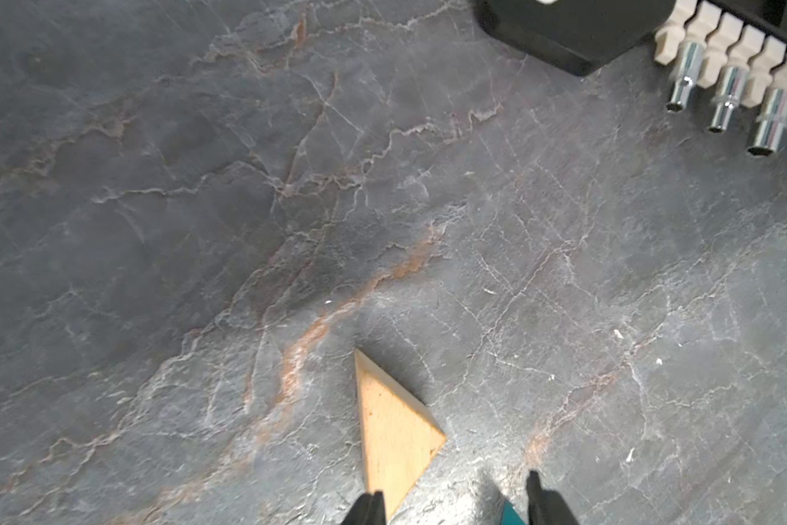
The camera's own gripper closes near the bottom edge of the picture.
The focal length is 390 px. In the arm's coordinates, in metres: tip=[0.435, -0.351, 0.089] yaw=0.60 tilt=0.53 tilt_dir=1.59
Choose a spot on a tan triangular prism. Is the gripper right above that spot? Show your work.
Tan triangular prism: at (402, 436)
Going straight down, the gripper lands at: (412, 446)
Error right in the picture ≈ -0.004 m
Error up in the picture ≈ 0.004 m
Picture right, in the arm's axes = (cos(yaw), sin(yaw)) = (cos(0.60), sin(0.60)) = (0.825, 0.565)
Picture up, in the arm's axes = (-sin(yaw), cos(yaw)) = (-0.565, 0.825)
Move = error right × picture right + error up × picture up = -0.004 × (0.825, 0.565) + 0.004 × (-0.565, 0.825) = (-0.006, 0.001) m
New position = tip + move = (0.435, -0.351) + (-0.006, 0.001) = (0.429, -0.350) m
Distance to move = √((-0.006)² + 0.001²) = 0.006 m
Lined up (within 0.02 m)? 0.006 < 0.02, so yes
